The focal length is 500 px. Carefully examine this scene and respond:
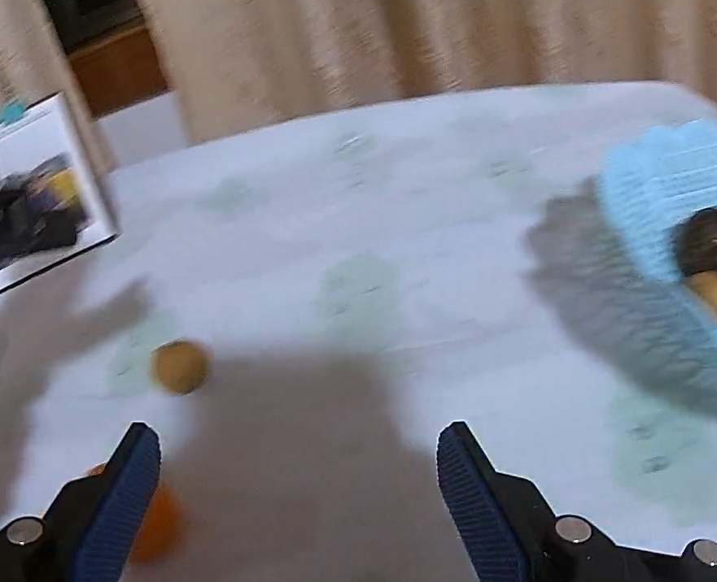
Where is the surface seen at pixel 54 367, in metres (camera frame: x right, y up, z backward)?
(-0.184, -0.047, -0.262)

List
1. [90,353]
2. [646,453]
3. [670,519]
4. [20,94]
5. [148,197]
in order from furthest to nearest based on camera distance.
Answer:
[20,94], [148,197], [90,353], [646,453], [670,519]

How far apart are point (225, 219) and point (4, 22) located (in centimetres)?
51.2

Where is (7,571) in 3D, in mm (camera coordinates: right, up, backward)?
(-52, -43, -53)

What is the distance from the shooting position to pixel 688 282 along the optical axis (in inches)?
7.50

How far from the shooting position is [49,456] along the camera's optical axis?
0.669ft

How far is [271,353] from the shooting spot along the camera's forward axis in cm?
23.8

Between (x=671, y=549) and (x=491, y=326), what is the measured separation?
12.8cm

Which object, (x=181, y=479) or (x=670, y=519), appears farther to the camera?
(x=181, y=479)

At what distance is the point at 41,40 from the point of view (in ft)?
1.800

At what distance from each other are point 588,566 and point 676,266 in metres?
0.197

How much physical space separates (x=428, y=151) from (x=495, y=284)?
0.182 meters

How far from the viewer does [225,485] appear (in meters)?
0.179

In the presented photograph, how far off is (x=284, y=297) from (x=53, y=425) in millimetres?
146

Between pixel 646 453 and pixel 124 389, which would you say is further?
pixel 124 389

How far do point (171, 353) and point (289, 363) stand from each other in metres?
0.056

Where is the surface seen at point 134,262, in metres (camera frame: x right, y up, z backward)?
(-0.167, 0.023, -0.348)

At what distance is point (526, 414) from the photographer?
180mm

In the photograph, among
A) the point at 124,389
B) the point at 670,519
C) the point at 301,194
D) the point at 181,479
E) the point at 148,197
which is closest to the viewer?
the point at 670,519

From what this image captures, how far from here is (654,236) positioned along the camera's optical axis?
0.215m

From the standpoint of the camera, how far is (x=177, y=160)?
450 mm

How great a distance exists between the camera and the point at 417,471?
0.170 metres

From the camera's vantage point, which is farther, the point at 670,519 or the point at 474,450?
the point at 670,519
